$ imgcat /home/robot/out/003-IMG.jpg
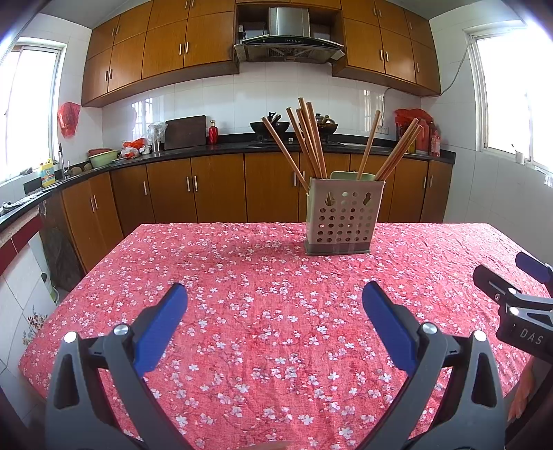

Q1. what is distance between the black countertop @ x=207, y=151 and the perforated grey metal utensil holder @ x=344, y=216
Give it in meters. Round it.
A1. 1.3

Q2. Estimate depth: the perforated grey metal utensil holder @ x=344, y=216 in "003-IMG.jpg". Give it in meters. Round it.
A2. 0.4

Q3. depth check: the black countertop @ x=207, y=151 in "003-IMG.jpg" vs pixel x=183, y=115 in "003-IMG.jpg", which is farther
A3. pixel x=183, y=115 in "003-IMG.jpg"

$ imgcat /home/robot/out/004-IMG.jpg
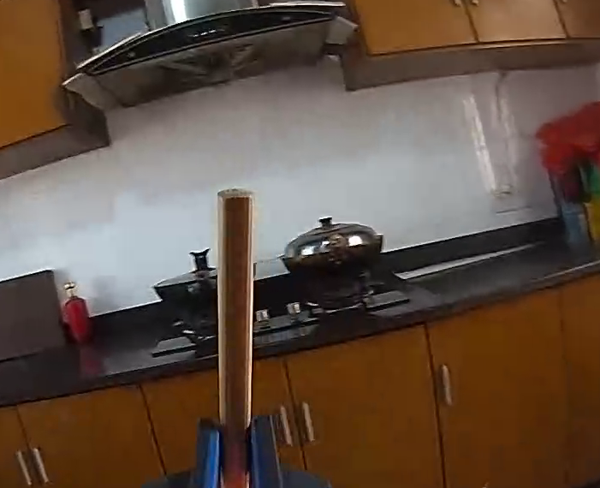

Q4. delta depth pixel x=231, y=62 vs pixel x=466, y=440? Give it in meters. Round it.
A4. 0.3

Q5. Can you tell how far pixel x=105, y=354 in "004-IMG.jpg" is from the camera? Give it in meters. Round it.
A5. 1.5

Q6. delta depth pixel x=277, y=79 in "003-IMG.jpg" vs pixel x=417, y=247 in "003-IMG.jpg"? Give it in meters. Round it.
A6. 1.3

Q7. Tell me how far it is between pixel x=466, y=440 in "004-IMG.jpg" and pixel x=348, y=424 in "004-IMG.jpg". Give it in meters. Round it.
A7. 0.4

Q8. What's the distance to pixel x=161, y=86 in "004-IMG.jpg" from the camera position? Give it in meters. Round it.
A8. 1.7

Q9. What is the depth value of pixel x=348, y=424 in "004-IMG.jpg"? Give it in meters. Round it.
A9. 1.3

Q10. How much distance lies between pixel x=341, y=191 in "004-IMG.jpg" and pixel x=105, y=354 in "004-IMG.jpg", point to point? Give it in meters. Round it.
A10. 1.0

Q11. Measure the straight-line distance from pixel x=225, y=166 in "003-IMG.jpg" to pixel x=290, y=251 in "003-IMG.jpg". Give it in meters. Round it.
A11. 1.2

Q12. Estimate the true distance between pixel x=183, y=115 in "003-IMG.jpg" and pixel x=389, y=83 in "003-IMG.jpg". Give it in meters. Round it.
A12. 2.1

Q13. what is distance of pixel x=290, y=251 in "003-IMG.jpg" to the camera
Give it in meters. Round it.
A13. 0.4

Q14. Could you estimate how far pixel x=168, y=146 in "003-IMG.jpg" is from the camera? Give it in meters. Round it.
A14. 1.8

